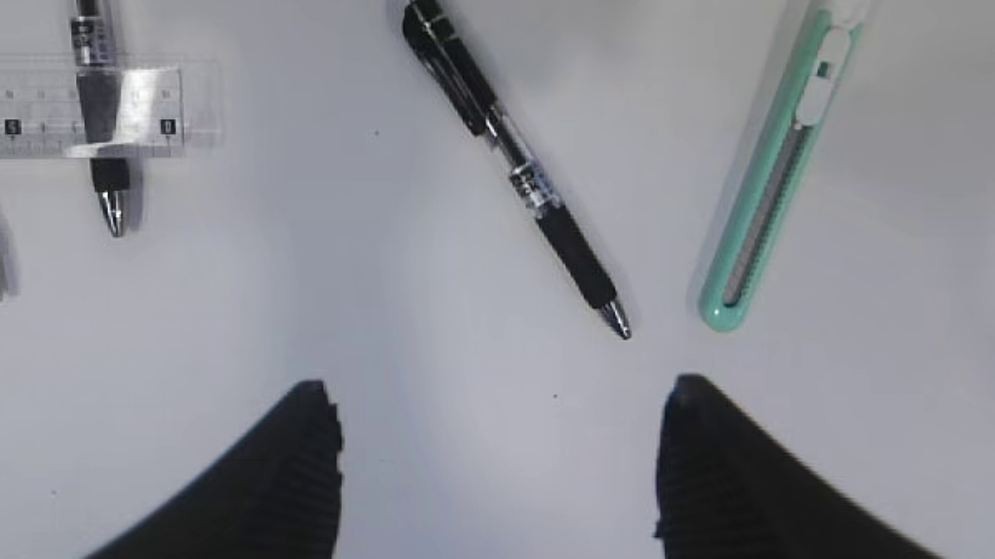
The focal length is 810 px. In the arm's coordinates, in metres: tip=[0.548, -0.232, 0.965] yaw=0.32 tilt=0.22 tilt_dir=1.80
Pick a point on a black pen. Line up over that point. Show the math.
Black pen: at (508, 155)
Spot straight below the gripper: (474, 202)
Gap right in the picture ≈ 0.011 m
Gap up in the picture ≈ 0.018 m
Picture right, in the arm's axes = (cos(yaw), sin(yaw)) = (cos(0.32), sin(0.32)) = (0.949, 0.315)
Picture up, in the arm's axes = (-sin(yaw), cos(yaw)) = (-0.315, 0.949)
Move = gap right × picture right + gap up × picture up = 0.011 × (0.949, 0.315) + 0.018 × (-0.315, 0.949) = (0.005, 0.021) m
Target = tip + move = (0.548, -0.232) + (0.005, 0.021) = (0.553, -0.211) m
Length of the move = √(0.005² + 0.021²) = 0.022 m
Already lined up (within 0.02 m)? 0.022 ≥ 0.02, so no
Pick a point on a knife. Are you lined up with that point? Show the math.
Knife: at (781, 181)
Spot straight below the gripper: (474, 202)
Gap right in the picture ≈ 0.107 m
Gap up in the picture ≈ 0.009 m
Picture right, in the arm's axes = (cos(yaw), sin(yaw)) = (cos(0.32), sin(0.32)) = (0.949, 0.315)
Picture up, in the arm's axes = (-sin(yaw), cos(yaw)) = (-0.315, 0.949)
Move = gap right × picture right + gap up × picture up = 0.107 × (0.949, 0.315) + 0.009 × (-0.315, 0.949) = (0.099, 0.042) m
Target = tip + move = (0.548, -0.232) + (0.099, 0.042) = (0.647, -0.190) m
Length of the move = √(0.099² + 0.042²) = 0.108 m
Lined up (within 0.02 m)? 0.108 ≥ 0.02, so no
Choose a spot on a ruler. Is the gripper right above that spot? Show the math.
Ruler: at (35, 111)
Spot straight below the gripper: (474, 202)
Gap right in the picture ≈ -0.144 m
Gap up in the picture ≈ 0.033 m
Picture right, in the arm's axes = (cos(yaw), sin(yaw)) = (cos(0.32), sin(0.32)) = (0.949, 0.315)
Picture up, in the arm's axes = (-sin(yaw), cos(yaw)) = (-0.315, 0.949)
Move = gap right × picture right + gap up × picture up = -0.144 × (0.949, 0.315) + 0.033 × (-0.315, 0.949) = (-0.147, -0.014) m
Target = tip + move = (0.548, -0.232) + (-0.147, -0.014) = (0.401, -0.246) m
Length of the move = √((-0.147)² + (-0.014)²) = 0.148 m
Lined up (within 0.02 m)? 0.148 ≥ 0.02, so no
